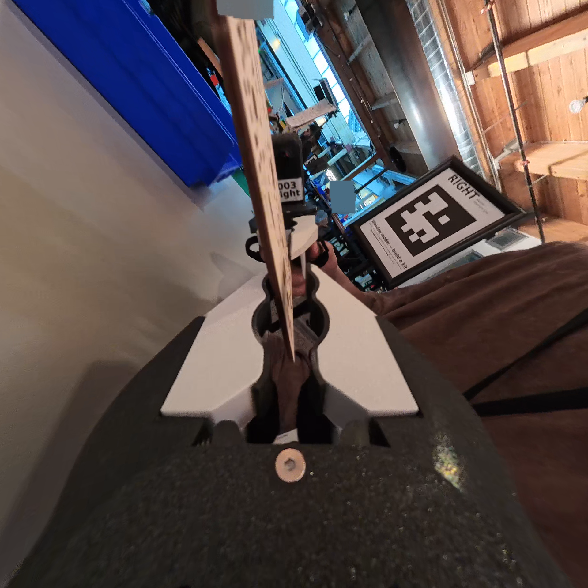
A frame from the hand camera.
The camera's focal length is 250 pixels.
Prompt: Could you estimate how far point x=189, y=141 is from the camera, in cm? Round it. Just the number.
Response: 36

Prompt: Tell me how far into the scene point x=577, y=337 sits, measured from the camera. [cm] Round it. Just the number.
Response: 26

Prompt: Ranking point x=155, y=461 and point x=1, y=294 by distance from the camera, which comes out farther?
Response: point x=1, y=294

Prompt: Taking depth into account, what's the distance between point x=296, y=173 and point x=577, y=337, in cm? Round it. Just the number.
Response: 36

